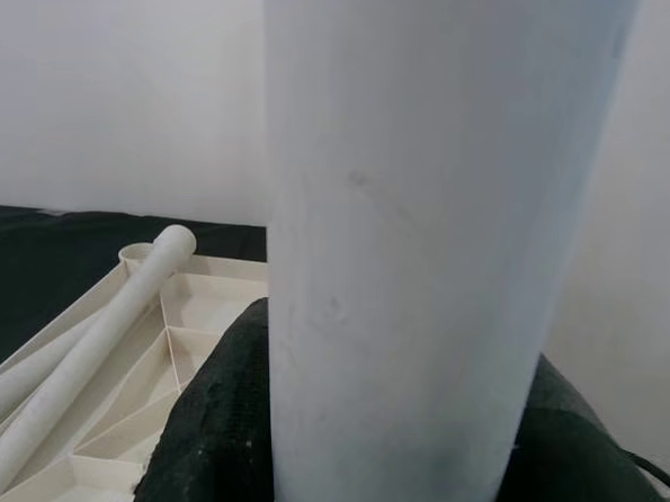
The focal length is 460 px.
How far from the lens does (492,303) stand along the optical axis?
6.2cm

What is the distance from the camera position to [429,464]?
59mm

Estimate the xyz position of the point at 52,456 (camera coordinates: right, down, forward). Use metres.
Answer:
(-0.228, 0.166, 0.368)

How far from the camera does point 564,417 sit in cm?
6.5

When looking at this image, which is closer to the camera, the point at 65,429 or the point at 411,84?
the point at 411,84

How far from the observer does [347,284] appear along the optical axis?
0.06 metres

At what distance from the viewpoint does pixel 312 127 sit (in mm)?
58

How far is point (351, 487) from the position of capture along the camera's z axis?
5.8 cm

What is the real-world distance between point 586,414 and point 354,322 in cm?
3.6

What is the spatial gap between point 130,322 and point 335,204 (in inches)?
19.02

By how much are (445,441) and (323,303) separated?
0.079 ft

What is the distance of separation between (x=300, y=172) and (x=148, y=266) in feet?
1.72

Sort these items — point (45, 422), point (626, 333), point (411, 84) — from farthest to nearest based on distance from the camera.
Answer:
point (626, 333)
point (45, 422)
point (411, 84)

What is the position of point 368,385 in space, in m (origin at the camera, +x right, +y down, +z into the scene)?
(0.005, 0.018, 0.061)

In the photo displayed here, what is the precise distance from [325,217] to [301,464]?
33mm

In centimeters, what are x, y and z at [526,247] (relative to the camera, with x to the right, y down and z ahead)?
(2.5, -0.1, 6.0)

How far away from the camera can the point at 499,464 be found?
63 mm

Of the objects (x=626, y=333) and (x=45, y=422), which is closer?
(x=45, y=422)

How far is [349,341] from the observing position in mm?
62

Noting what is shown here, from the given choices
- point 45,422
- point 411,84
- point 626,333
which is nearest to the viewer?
point 411,84

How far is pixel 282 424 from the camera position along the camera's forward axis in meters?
0.06
